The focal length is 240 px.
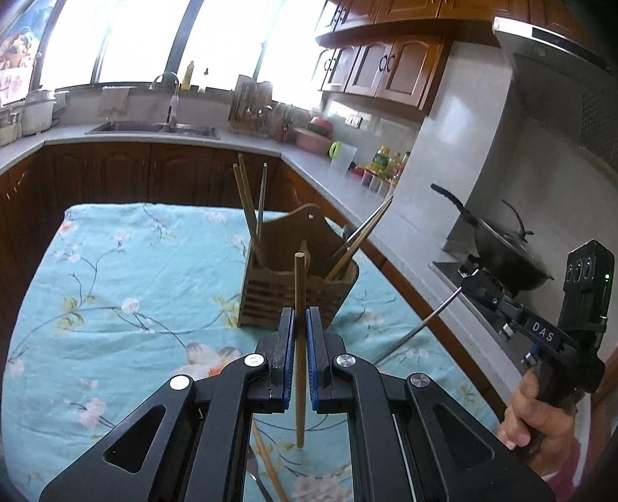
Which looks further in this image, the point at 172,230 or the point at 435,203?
the point at 435,203

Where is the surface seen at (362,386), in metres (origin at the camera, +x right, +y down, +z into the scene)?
(0.016, 0.040, 0.062)

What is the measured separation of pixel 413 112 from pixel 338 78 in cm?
65.3

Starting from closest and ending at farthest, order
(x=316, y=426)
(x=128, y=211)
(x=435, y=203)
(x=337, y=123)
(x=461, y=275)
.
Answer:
(x=316, y=426)
(x=128, y=211)
(x=461, y=275)
(x=435, y=203)
(x=337, y=123)

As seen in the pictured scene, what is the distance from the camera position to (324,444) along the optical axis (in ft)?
0.81

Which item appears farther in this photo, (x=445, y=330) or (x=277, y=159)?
(x=277, y=159)

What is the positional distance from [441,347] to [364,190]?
90.6 centimetres

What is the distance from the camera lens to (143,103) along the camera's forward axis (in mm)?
1148

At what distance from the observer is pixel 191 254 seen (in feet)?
1.50

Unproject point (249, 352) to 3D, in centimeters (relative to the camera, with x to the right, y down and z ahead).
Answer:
(-8.8, 15.0, 33.0)

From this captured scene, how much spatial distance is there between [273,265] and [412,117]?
3.907ft

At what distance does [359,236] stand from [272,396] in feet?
1.04

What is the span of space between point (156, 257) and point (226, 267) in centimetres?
14.8

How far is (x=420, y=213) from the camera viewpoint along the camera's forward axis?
92.1 cm

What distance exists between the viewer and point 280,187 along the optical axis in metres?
1.28

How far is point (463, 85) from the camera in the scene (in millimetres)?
658

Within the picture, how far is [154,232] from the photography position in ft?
1.52

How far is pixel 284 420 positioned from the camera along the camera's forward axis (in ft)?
0.85

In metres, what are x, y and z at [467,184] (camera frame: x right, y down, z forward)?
(0.575, -0.241, 0.721)

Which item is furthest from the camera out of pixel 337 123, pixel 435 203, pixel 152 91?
pixel 337 123

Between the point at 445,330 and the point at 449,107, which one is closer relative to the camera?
the point at 445,330

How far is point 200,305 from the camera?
36.5 cm

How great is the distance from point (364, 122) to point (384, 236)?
1.13 meters
